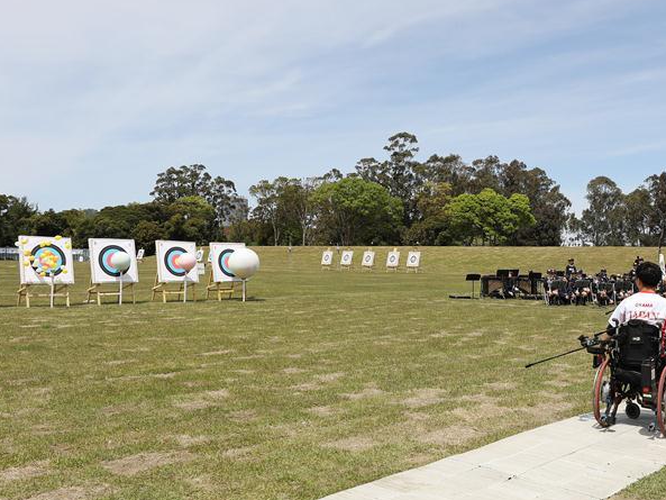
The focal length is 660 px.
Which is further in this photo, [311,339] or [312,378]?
[311,339]

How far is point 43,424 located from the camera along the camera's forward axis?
7415 millimetres

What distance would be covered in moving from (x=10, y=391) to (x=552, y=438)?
7038 millimetres

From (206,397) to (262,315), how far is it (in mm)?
10748

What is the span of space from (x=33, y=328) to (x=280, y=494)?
1297 cm

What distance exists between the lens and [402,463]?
5805 millimetres

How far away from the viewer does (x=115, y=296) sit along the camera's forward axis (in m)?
26.8

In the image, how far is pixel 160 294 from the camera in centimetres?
2773

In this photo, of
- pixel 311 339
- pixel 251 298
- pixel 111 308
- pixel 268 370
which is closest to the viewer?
pixel 268 370

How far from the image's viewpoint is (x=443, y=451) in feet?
20.3

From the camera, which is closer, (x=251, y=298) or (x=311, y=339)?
(x=311, y=339)

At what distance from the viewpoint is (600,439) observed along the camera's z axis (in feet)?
20.9

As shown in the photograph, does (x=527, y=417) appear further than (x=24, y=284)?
No

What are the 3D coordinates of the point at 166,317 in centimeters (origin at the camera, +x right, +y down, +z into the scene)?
(-465, 192, 1896)

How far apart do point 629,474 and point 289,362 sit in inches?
269

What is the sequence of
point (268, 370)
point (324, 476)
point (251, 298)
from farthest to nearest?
point (251, 298), point (268, 370), point (324, 476)

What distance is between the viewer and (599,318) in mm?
18528

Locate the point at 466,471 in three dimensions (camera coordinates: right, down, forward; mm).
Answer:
(1151, 1909, 5509)

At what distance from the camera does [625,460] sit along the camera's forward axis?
571 cm

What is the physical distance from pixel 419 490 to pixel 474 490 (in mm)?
436

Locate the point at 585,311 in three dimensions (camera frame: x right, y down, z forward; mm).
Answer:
(8197, 2004, 20610)

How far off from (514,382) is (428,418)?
2560 millimetres

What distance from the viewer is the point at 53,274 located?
23.4 meters
